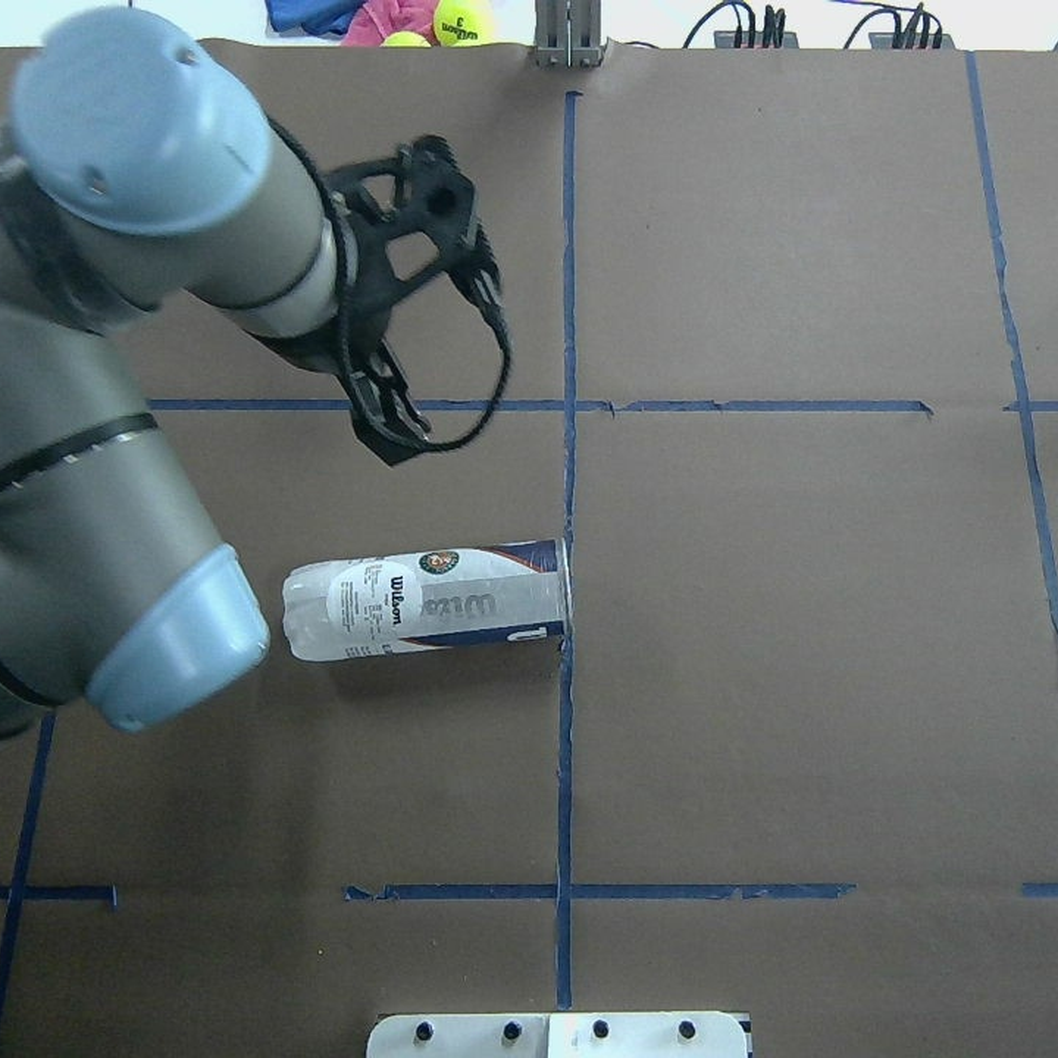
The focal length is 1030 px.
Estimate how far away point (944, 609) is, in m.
0.833
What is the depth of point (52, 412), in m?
0.390
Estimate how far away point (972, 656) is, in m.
0.822
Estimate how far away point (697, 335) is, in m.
0.925
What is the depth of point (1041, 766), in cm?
79.0
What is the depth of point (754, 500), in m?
0.865
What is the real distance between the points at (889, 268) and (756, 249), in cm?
12.4
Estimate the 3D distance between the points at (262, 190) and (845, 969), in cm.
64.1
